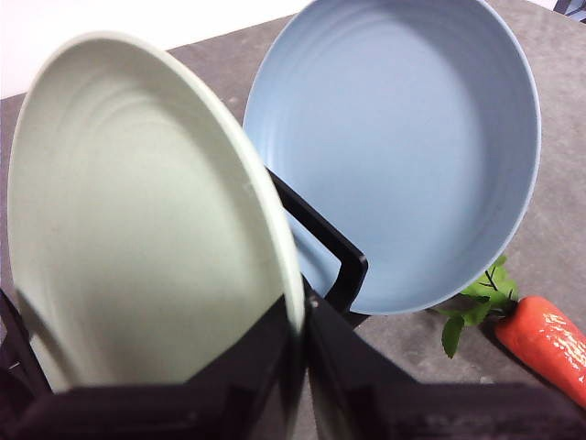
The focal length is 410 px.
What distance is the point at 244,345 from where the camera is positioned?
94 millimetres

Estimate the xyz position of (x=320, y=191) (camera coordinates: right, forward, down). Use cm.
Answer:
(1.5, 29.4, -2.1)

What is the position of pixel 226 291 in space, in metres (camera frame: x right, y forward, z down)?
(-0.025, 0.144, 0.025)

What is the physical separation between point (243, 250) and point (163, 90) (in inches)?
2.36

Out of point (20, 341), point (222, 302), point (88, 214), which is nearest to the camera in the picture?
point (222, 302)

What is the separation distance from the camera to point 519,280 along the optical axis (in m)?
0.329

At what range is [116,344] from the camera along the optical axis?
189 millimetres

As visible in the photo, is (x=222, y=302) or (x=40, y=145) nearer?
(x=222, y=302)

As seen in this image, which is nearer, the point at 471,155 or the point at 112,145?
the point at 112,145

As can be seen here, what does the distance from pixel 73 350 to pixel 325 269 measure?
151 millimetres

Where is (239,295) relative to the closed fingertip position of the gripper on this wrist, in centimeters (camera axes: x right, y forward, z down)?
(-2.0, 0.8, -0.2)

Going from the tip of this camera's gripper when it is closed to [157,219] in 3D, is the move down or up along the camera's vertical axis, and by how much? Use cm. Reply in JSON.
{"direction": "up", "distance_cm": 2.7}

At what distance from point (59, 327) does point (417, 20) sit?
256 mm

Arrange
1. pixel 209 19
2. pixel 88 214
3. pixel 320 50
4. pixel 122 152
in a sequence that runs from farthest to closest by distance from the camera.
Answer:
pixel 209 19 > pixel 320 50 > pixel 88 214 > pixel 122 152

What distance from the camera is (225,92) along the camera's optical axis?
483 millimetres

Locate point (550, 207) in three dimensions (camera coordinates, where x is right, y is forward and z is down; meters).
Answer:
(0.230, 0.383, -0.012)

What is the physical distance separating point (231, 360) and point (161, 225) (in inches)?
3.38

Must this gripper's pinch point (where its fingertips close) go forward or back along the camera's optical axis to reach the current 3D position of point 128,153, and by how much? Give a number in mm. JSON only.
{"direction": "forward", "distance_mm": 32}

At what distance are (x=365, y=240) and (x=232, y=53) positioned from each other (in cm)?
37.9

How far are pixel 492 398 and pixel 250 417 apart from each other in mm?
37

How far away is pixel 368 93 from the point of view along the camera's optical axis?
0.888 feet

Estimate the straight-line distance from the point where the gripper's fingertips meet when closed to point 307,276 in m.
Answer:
0.153

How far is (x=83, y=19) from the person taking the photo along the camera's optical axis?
0.446m

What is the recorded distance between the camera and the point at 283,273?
0.353 ft

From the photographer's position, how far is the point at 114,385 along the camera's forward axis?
189 mm

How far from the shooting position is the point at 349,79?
0.913ft

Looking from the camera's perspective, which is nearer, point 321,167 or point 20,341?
point 20,341
